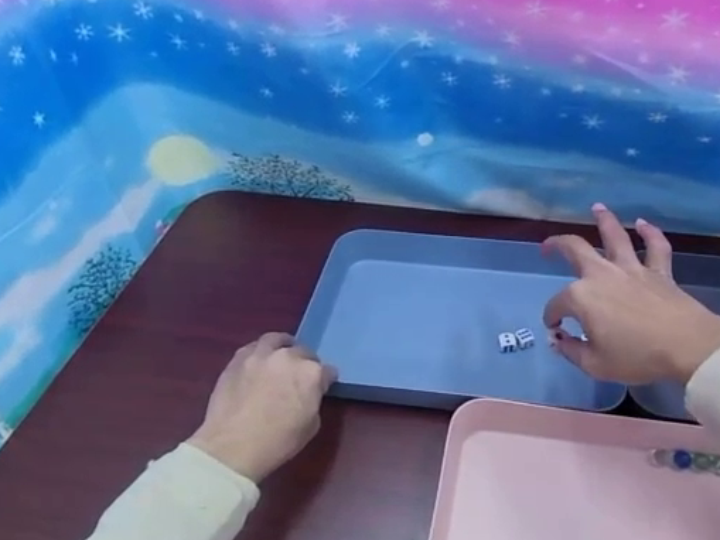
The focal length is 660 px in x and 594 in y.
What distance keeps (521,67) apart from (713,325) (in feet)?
0.909

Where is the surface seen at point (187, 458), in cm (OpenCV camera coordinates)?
(-9.9, 12.0, 41.7)

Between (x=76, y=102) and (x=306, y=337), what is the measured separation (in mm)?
302

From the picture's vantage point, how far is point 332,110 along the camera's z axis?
0.589 m

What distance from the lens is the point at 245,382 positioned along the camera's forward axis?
1.514 ft

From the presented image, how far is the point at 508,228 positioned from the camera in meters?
0.722

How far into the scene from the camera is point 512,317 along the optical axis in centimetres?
61.4

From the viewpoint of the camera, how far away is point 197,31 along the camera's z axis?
1.904 ft

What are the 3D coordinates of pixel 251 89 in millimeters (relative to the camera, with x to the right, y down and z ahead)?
(-99, -185, 608)

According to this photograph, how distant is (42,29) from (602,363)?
51.1 cm

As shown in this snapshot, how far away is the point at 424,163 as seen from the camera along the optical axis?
0.639m

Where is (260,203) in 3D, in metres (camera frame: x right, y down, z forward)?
(-0.115, -0.088, 0.790)

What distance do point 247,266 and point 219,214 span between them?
0.077 m

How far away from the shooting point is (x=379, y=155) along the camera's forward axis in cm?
63.5

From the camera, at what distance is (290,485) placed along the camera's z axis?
53.2cm

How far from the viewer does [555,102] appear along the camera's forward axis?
53.4 cm

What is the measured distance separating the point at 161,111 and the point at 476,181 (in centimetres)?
32.6
